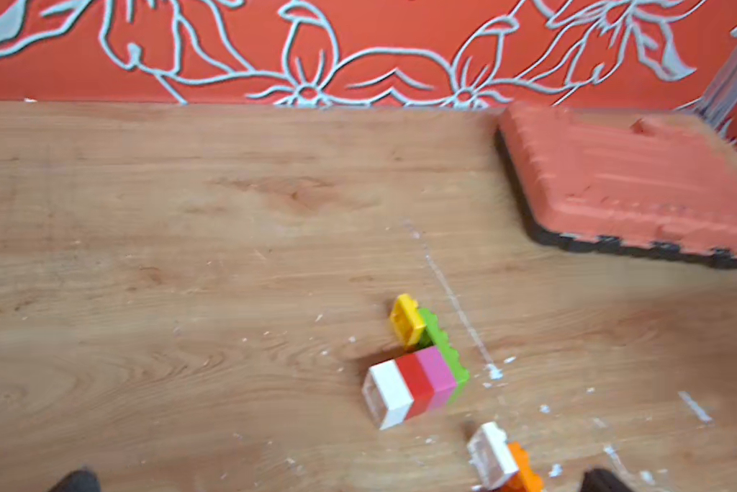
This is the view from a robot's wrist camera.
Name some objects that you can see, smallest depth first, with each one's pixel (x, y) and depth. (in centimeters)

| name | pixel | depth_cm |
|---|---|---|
| colorful toy block | [491, 457] | 32.4 |
| colorful toy block | [385, 391] | 33.5 |
| colorful toy block | [443, 383] | 34.5 |
| colorful toy block | [409, 366] | 35.1 |
| colorful toy block | [405, 319] | 39.3 |

